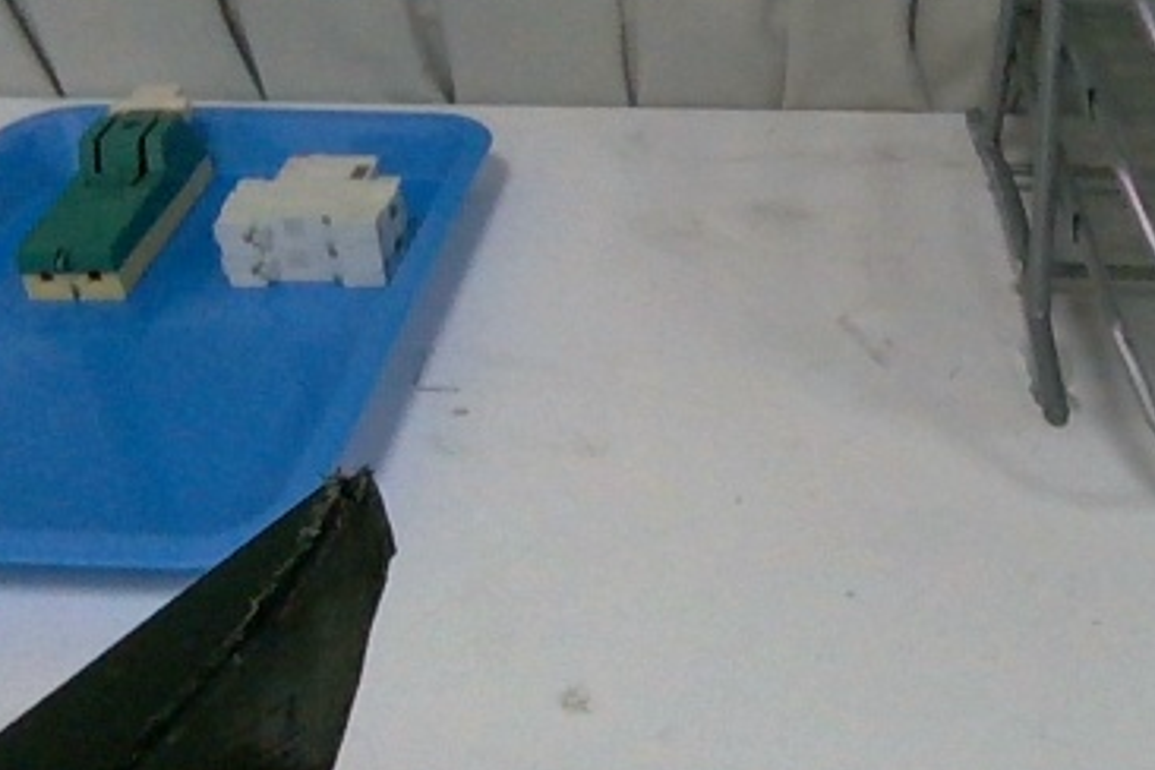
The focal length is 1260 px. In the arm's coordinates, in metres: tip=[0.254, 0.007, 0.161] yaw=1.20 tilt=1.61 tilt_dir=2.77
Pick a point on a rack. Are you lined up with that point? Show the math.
Rack: pixel (1049, 80)
Going straight down, the gripper lands: below the image
Gap right in the image ≈ 0.107 m
Gap up in the image ≈ 0.387 m
Image right, in the arm's axes = (cos(yaw), sin(yaw)) = (cos(1.20), sin(1.20)) = (0.362, 0.932)
Image up, in the arm's axes = (-sin(yaw), cos(yaw)) = (-0.932, 0.362)
Move = gap right × image right + gap up × image up = 0.107 × (0.362, 0.932) + 0.387 × (-0.932, 0.362) = (-0.322, 0.240) m
New position = tip + move = (0.254, 0.007) + (-0.322, 0.240) = (-0.068, 0.247) m
Length of the move = √((-0.322)² + 0.240²) = 0.402 m
Lined up (within 0.02 m)? 0.402 ≥ 0.02, so no
